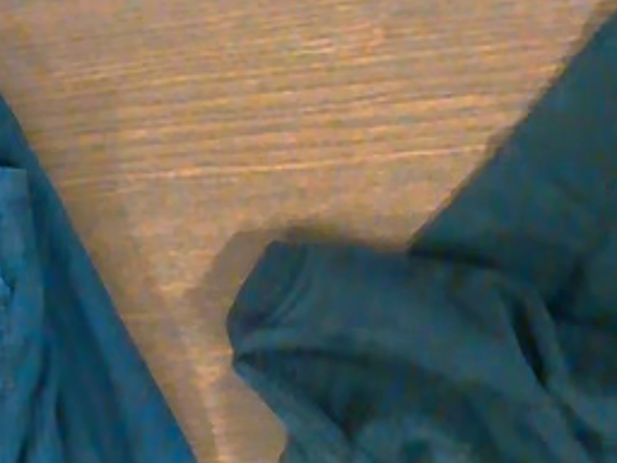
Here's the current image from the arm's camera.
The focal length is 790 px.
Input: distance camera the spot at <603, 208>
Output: about 318 millimeters
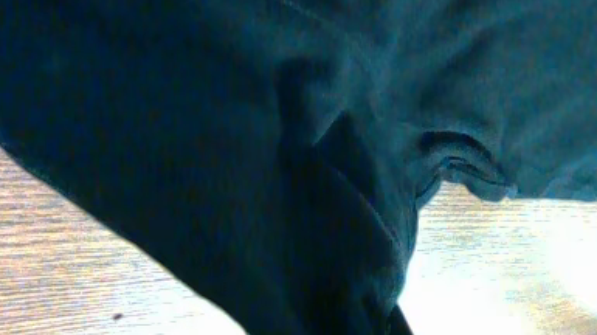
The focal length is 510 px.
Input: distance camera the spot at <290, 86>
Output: about 148 millimeters
